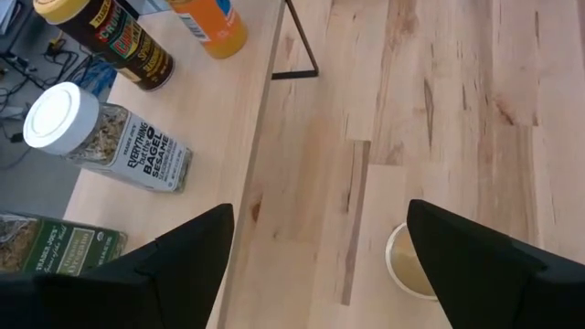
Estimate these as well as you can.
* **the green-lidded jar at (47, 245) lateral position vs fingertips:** 18 centimeters to the left.
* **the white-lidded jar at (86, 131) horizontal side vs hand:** Left.
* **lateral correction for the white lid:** Left.
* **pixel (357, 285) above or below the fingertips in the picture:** Below.
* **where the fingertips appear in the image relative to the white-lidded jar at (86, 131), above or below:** Below.
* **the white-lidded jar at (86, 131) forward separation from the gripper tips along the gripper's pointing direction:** 8 centimeters.
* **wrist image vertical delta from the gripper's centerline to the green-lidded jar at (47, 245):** 6 centimeters down.
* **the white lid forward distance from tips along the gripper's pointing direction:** 7 centimeters.
